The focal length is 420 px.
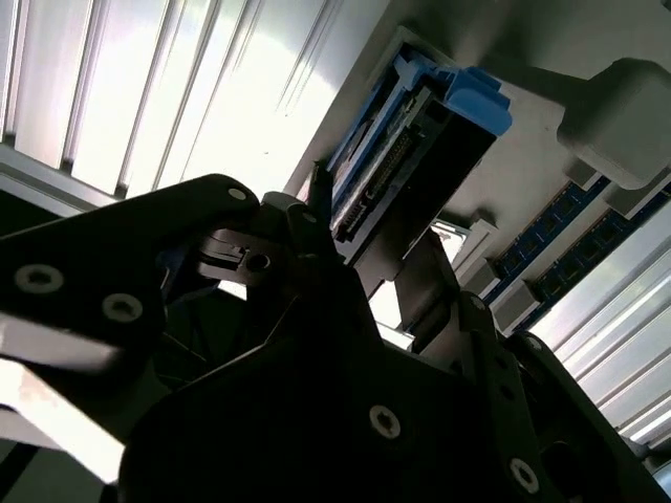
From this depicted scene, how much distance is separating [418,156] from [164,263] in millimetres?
73

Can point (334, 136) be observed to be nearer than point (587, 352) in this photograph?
Yes

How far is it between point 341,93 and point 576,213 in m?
0.16

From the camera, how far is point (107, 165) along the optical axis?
0.29m

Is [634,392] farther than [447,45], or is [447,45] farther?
[634,392]

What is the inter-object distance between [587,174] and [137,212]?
25.2 cm

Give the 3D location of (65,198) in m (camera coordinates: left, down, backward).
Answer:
(0.197, -0.037, -0.301)

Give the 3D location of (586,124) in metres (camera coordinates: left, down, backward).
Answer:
(-0.074, -0.037, -0.120)

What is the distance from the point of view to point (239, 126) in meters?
0.27

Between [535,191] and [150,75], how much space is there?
25.6cm

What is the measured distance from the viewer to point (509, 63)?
20.4cm

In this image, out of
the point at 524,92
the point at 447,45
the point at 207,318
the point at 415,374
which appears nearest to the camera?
the point at 415,374

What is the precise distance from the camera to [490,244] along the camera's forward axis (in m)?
0.28

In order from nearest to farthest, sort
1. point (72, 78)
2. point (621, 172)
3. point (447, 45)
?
point (621, 172)
point (447, 45)
point (72, 78)

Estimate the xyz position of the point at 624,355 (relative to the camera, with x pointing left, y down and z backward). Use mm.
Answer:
(-243, 89, -343)

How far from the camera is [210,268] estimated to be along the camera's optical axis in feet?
0.33

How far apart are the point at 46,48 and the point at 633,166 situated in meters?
0.31

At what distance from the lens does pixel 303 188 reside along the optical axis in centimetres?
28.6

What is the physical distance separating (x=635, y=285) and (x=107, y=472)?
14.26 inches

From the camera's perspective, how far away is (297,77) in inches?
9.88

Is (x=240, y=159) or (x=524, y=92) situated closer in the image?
(x=524, y=92)

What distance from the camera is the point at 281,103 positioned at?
10.21 inches

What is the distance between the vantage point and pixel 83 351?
0.06 m
